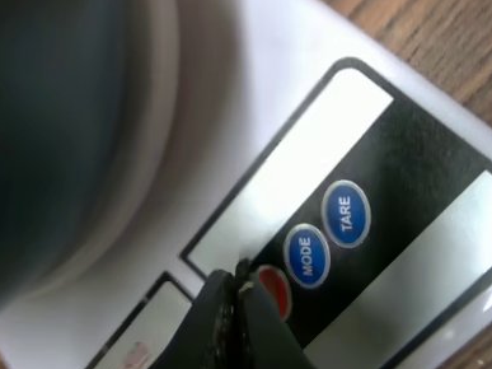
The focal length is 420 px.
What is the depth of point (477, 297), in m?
0.089
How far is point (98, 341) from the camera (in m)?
0.123
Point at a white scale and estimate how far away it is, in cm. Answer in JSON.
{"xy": [296, 93], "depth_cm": 9.9}
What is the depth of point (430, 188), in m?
0.090
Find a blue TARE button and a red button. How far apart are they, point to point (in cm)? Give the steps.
Blue TARE button: pixel (345, 206), depth ≈ 9.6 cm
Red button: pixel (273, 276), depth ≈ 10.3 cm
Gap in the image plane ≈ 2.4 cm
Depth gap = 10.3 - 9.6 = 0.7 cm
Total distance = sqrt(gap in the image plane^2 + depth gap^2) = sqrt(2.4^2 + 0.7^2) = 2.5 cm
